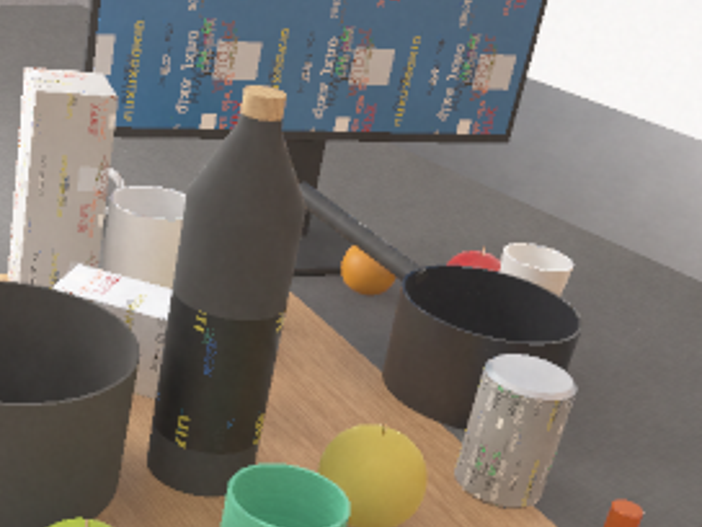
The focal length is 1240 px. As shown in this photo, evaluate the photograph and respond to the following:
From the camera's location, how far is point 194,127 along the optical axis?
1.35 meters

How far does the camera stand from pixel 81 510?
0.87 metres

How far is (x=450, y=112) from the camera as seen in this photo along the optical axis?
1.51m

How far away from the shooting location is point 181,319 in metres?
0.91

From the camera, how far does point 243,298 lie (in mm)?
892

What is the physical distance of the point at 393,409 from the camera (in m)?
1.16

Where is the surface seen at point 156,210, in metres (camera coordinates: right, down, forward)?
(-0.200, -0.055, 1.273)

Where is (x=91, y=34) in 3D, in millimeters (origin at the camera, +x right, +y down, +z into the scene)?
(-261, -230, 1254)

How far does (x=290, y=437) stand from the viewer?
1.07m

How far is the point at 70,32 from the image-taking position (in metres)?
2.26

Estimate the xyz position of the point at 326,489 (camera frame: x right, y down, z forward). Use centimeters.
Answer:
(-1.6, 15.6, 85.5)

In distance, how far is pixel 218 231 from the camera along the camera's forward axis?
34.43 inches
